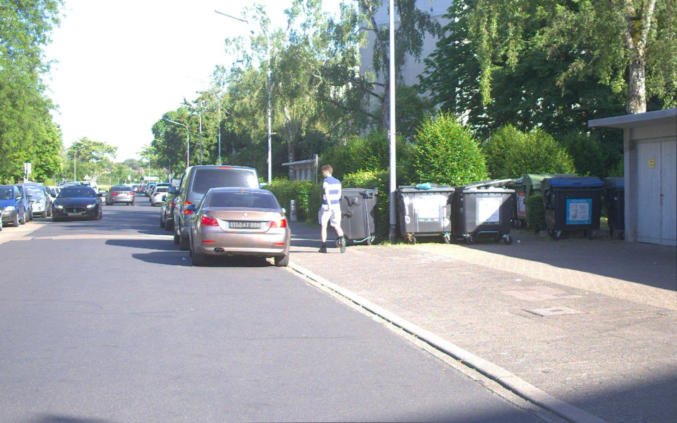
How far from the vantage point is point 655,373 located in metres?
9.77

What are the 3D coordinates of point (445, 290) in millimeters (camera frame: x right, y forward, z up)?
(1545, 17040, -1176)

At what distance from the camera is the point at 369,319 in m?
14.0

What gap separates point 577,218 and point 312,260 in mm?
7098

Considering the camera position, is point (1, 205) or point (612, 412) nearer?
point (612, 412)

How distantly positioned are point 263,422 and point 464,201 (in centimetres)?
1934

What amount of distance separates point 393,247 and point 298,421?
19052 mm

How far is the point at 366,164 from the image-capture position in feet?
120

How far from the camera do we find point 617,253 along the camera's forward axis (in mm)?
24088

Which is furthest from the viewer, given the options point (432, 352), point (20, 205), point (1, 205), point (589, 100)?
point (589, 100)

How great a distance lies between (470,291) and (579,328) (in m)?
4.28

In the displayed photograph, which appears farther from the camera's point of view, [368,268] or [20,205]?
[20,205]

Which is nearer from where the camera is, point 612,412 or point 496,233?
point 612,412

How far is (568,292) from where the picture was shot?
636 inches

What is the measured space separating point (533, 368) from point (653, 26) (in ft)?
76.3

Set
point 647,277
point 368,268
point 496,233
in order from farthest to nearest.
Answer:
point 496,233, point 368,268, point 647,277

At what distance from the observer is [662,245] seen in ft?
84.8

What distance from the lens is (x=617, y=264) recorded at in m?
21.5

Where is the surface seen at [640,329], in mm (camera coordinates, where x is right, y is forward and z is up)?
(3118, 12371, -1243)

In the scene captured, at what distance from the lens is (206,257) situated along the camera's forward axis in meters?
22.3

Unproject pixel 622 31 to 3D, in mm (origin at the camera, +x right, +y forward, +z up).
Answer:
(7974, 33609, 4851)

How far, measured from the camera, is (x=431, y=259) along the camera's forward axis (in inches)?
900

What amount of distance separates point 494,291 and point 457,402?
26.1ft
